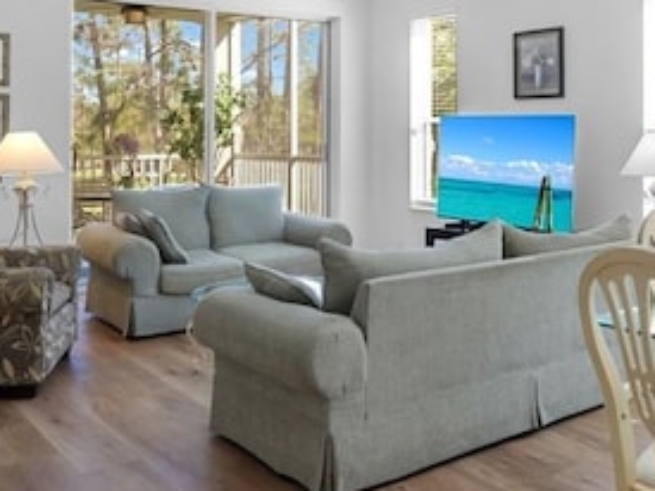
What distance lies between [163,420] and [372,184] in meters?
4.37

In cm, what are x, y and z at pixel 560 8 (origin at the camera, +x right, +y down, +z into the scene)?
(171, -174, 584)

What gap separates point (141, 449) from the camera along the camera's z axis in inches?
147

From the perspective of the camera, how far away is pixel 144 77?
7157 mm

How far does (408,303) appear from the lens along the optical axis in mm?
3119

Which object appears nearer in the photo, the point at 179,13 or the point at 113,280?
the point at 113,280

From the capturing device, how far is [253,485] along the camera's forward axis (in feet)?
10.9

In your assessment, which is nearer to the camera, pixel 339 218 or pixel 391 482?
pixel 391 482

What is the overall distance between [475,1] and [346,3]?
5.14 ft

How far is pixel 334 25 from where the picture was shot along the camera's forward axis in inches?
309

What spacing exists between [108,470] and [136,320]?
2.04 metres

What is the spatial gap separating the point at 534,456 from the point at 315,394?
986 millimetres

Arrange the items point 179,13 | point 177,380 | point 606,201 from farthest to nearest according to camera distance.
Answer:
point 179,13, point 606,201, point 177,380

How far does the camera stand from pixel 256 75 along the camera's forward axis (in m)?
7.66

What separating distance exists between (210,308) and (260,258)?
7.54ft

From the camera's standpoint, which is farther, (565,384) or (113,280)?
(113,280)

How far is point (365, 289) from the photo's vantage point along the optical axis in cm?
307

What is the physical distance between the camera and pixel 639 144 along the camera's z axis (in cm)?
498

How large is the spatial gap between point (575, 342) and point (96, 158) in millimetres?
4600

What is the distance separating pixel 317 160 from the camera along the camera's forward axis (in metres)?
8.02

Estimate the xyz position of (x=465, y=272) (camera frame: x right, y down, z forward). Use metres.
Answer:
(0.54, 0.11, 3.24)

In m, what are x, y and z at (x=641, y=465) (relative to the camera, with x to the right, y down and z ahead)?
(0.80, 0.56, 2.10)

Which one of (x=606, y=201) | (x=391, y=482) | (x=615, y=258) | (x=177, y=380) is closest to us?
(x=615, y=258)
